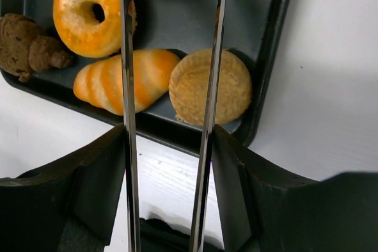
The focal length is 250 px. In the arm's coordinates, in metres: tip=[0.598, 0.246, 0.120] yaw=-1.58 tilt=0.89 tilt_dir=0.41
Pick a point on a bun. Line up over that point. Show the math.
Bun: pixel (231, 86)
Where the gripper would land: (202, 116)
Offset right in the picture ~ 0.022 m
Offset up in the picture ~ 0.023 m
Picture right, in the arm's axes = (cos(yaw), sin(yaw)) = (cos(-1.58), sin(-1.58)) = (-0.009, -1.000)
Picture up, in the arm's axes = (-sin(yaw), cos(yaw)) = (1.000, -0.009)
Move = offset right * picture right + offset up * picture up = 0.022 * (-0.009, -1.000) + 0.023 * (1.000, -0.009) = (0.023, -0.022) m
New position = tip + move = (0.598, 0.246) + (0.023, -0.022) = (0.621, 0.224) m
Distance to move = sqrt(0.023**2 + (-0.022)**2) = 0.032 m
Lined up already (within 0.02 m)? 0.032 >= 0.02, so no
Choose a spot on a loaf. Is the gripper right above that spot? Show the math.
Loaf: pixel (106, 82)
Where the gripper would land: (202, 116)
Offset right in the picture ~ -0.096 m
Offset up in the picture ~ 0.025 m
Picture right, in the arm's axes = (cos(yaw), sin(yaw)) = (cos(-1.58), sin(-1.58)) = (-0.009, -1.000)
Picture up, in the arm's axes = (-sin(yaw), cos(yaw)) = (1.000, -0.009)
Move = offset right * picture right + offset up * picture up = -0.096 * (-0.009, -1.000) + 0.025 * (1.000, -0.009) = (0.026, 0.096) m
New position = tip + move = (0.598, 0.246) + (0.026, 0.096) = (0.624, 0.342) m
Distance to move = sqrt(0.026**2 + 0.096**2) = 0.099 m
Lined up (within 0.02 m)? 0.099 >= 0.02, so no
